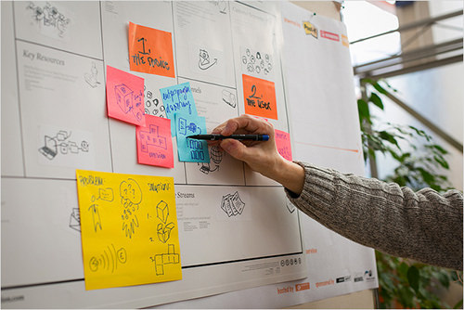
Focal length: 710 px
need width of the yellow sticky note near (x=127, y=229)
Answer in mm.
145 mm
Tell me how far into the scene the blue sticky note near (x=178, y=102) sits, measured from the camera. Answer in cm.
100.5 cm
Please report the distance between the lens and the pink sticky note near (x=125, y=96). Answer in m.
0.935 m
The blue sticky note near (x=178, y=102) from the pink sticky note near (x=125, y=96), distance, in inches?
3.8 in
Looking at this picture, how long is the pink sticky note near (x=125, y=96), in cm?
7.9 cm
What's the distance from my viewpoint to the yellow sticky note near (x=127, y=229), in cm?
90.4 cm
